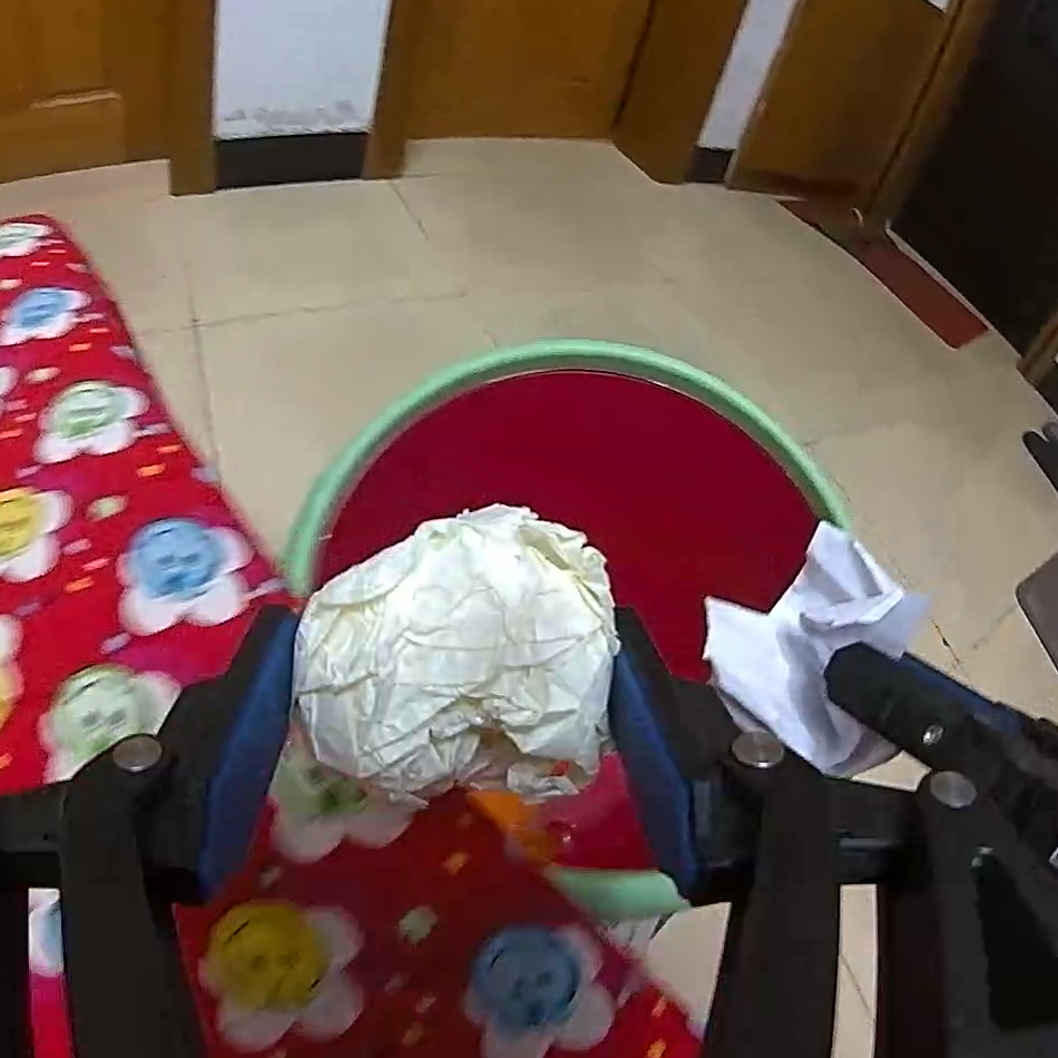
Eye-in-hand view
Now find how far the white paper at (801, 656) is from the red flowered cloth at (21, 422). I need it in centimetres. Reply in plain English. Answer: Around 26.1 cm, point to point.
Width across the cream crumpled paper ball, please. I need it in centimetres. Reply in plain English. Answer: Somewhere near 5.2 cm.
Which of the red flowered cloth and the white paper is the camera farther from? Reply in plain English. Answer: The red flowered cloth, I'd say.
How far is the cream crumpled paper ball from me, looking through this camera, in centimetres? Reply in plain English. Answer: Depth: 10.1 cm.
